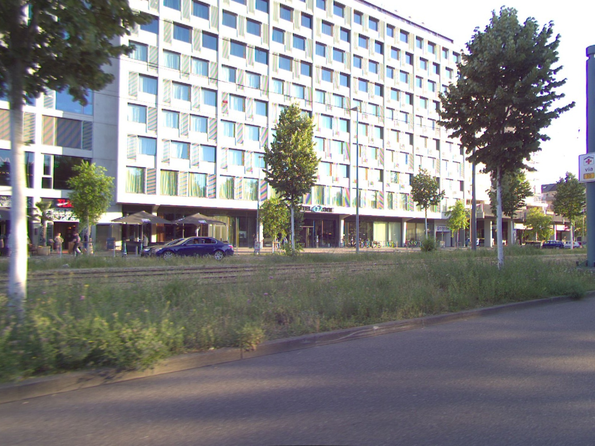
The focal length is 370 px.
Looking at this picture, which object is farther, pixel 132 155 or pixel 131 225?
pixel 131 225

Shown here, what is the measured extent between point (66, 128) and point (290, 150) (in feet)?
87.1

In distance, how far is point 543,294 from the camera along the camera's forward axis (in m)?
7.74

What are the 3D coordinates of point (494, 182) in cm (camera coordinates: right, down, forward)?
(518, -103, 940)

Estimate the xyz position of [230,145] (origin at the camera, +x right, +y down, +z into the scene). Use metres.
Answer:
(-7.01, -7.88, 39.09)

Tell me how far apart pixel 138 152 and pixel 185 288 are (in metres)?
30.8

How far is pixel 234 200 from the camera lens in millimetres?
39003

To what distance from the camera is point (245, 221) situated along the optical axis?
77711 millimetres

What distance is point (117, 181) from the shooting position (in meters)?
33.7

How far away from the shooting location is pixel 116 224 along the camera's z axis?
35432 millimetres

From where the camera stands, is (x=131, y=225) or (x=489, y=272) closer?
(x=489, y=272)

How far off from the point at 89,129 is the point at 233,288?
1321 inches

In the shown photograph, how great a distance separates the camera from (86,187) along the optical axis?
86.0 feet

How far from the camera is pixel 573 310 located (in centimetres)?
677

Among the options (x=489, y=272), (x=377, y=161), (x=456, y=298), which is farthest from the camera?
(x=377, y=161)

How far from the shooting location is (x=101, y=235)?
3533cm

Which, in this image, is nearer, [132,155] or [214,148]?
[132,155]

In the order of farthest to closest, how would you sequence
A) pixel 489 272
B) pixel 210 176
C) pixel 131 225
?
pixel 131 225 > pixel 210 176 > pixel 489 272

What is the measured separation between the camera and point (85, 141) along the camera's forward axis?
113 ft

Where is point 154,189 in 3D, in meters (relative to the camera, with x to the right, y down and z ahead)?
(-13.55, -3.02, 35.31)

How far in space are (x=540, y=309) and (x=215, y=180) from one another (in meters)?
34.4

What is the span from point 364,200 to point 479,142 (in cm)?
3821

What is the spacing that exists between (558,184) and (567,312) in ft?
113
